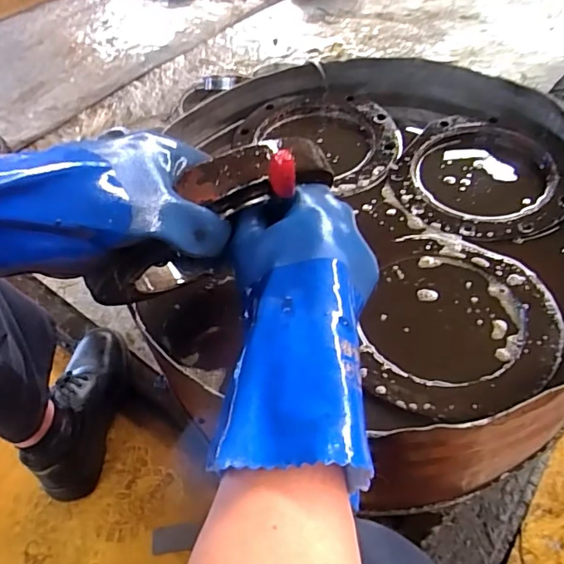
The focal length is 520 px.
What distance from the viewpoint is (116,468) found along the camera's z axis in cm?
80.2

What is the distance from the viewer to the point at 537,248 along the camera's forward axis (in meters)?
0.568

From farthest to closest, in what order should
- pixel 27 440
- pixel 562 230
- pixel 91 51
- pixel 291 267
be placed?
1. pixel 91 51
2. pixel 27 440
3. pixel 562 230
4. pixel 291 267

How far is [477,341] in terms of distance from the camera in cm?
49.5

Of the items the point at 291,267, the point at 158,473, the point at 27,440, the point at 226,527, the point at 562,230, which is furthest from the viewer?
the point at 158,473

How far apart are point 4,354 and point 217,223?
1.147 feet

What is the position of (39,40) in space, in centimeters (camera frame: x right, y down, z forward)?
(-85.9, -85.6, 181.2)

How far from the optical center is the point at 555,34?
1.460 metres

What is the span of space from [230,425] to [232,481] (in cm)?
2.7

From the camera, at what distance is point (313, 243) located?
12.28 inches

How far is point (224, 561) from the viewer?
8.76 inches

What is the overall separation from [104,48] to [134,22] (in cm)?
17.8

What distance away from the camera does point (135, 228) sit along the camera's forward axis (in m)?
0.305

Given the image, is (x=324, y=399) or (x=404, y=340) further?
(x=404, y=340)

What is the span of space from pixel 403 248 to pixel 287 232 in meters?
0.287

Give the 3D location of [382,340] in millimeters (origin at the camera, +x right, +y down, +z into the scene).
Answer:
(97, 56, 498)

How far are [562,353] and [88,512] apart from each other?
2.220ft

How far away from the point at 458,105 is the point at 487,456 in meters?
0.517

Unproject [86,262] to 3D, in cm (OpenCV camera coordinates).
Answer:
(-12.2, -1.2, 32.1)

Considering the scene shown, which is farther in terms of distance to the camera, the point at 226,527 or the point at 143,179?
the point at 143,179

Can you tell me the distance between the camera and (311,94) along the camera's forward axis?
76.9 centimetres

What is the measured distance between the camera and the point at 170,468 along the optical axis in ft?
2.601
